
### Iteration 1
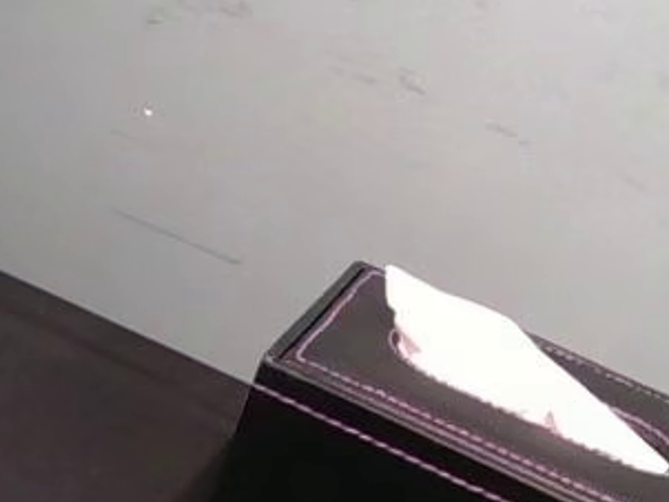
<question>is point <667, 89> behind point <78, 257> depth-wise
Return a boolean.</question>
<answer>False</answer>
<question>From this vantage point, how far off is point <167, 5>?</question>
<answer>~27 in.</answer>
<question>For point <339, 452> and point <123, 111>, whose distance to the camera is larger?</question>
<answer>Point <123, 111>.</answer>

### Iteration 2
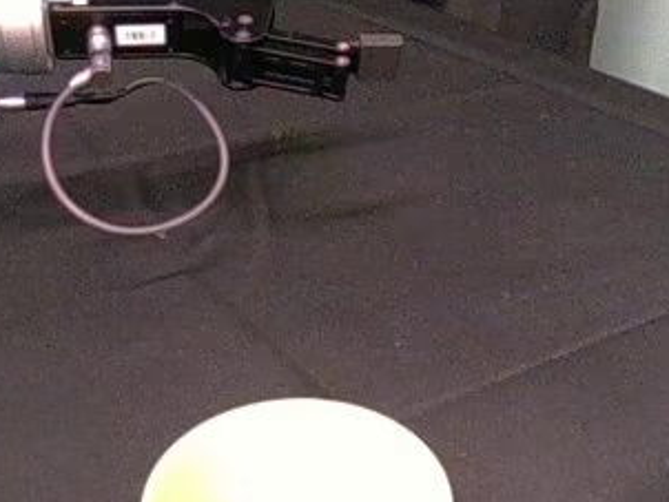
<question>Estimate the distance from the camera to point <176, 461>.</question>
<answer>~7 in.</answer>
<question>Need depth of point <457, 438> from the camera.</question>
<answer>~12 in.</answer>
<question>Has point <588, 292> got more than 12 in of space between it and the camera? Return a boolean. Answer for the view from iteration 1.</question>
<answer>True</answer>
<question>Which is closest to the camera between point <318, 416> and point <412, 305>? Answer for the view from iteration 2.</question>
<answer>Point <318, 416>.</answer>
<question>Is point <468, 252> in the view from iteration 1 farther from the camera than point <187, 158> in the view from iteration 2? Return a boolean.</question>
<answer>True</answer>
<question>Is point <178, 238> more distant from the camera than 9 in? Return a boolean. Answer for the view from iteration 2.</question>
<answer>True</answer>
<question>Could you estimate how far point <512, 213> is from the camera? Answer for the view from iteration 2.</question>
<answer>~18 in.</answer>
